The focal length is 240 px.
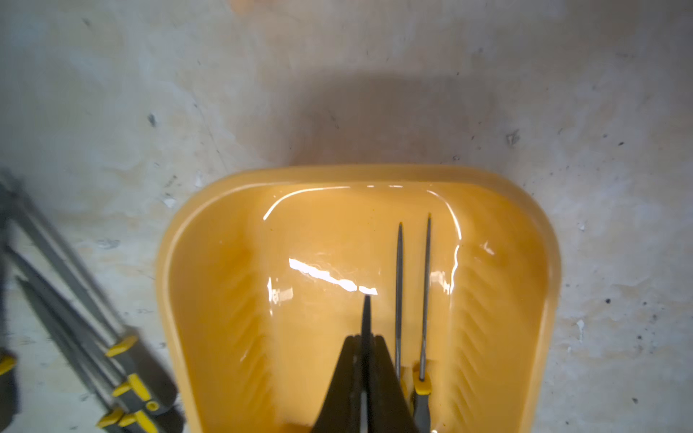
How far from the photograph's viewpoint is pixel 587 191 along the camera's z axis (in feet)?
0.520

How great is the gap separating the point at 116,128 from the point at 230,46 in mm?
83

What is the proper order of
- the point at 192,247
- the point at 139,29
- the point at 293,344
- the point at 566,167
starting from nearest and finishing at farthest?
1. the point at 192,247
2. the point at 139,29
3. the point at 566,167
4. the point at 293,344

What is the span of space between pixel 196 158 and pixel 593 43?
0.240 metres

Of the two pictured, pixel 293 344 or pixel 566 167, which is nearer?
pixel 566 167

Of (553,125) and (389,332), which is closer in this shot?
(553,125)

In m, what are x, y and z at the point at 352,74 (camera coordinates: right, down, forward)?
(-0.002, -0.073, 0.138)

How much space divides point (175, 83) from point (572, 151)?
0.792 ft

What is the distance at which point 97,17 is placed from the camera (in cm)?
12.9

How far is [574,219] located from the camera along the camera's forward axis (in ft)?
0.535

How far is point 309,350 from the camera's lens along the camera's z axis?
0.181 metres

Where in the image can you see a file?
(366,315)

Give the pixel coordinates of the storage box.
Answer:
(356, 174)

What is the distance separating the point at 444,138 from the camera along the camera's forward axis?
0.148 metres

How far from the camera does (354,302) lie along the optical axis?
0.172 meters

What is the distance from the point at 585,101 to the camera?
0.475ft

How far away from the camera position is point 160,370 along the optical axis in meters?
0.184

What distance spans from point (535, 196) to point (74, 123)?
0.935 ft

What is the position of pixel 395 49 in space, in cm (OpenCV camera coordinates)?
(2.2, -8.4, 13.6)
